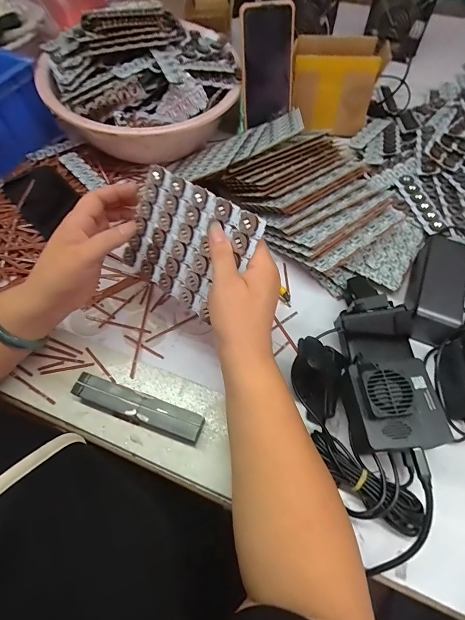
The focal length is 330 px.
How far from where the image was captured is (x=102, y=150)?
1.798 ft

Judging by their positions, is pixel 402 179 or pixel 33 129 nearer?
pixel 402 179

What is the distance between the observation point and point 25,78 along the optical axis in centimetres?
52.4

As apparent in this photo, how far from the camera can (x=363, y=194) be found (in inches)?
17.24

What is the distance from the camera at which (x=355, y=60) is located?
505 mm

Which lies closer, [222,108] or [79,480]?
[79,480]

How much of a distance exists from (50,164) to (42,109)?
0.327 feet

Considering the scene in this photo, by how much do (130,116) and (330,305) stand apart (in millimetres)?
405

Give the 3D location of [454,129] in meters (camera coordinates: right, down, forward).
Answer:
(0.325, -0.265, 0.482)

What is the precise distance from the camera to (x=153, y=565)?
0.843ft

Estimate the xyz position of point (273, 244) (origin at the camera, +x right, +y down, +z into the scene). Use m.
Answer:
(0.057, -0.092, 0.461)

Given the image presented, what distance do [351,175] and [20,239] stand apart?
482mm

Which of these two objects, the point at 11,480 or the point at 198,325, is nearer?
the point at 11,480

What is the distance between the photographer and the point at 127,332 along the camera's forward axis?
1.356 feet

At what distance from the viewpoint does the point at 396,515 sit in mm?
283

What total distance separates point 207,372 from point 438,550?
0.896 feet

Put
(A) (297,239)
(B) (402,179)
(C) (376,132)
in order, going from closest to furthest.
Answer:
1. (A) (297,239)
2. (B) (402,179)
3. (C) (376,132)

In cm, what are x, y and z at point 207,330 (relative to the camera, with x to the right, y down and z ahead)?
(-3.1, 2.6, 41.2)

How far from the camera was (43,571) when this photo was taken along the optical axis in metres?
0.212

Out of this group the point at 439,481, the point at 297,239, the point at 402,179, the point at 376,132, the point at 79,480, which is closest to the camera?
the point at 79,480

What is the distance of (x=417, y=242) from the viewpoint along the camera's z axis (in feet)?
1.518

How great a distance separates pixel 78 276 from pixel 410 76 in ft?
2.983

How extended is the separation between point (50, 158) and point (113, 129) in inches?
6.40
